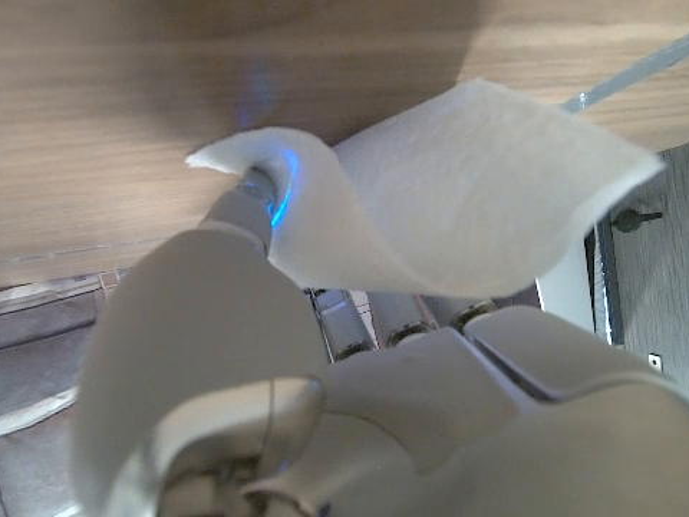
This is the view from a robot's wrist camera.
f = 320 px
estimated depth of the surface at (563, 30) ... 3.4in
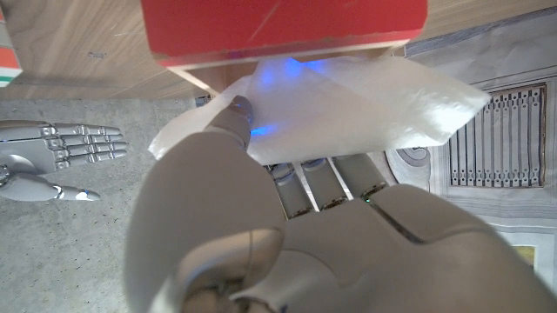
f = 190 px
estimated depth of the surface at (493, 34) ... 14.9in
